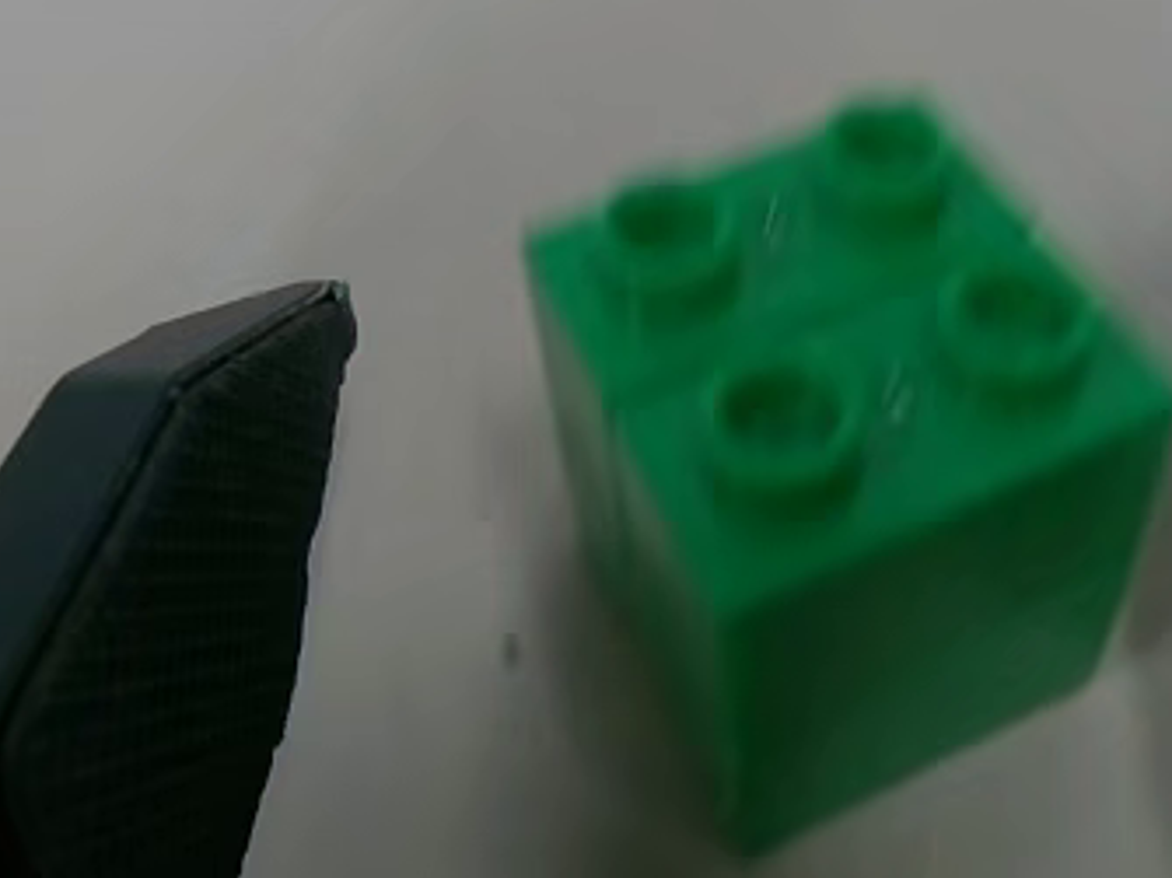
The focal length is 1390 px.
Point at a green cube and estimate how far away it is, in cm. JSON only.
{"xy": [848, 456], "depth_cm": 8.5}
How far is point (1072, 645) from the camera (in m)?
0.105
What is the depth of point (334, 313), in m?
0.103
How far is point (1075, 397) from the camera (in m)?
0.091
